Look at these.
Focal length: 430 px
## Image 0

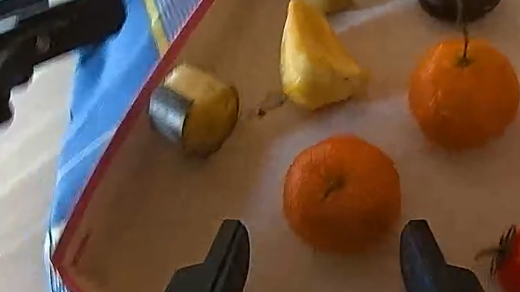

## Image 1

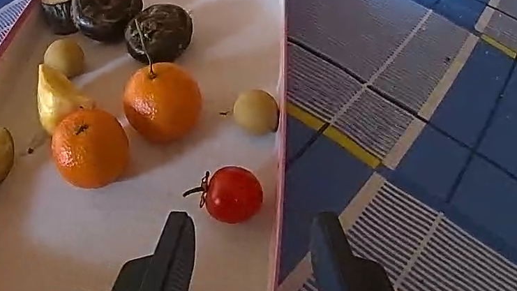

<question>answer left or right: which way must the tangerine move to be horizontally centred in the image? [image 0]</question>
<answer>Left.</answer>
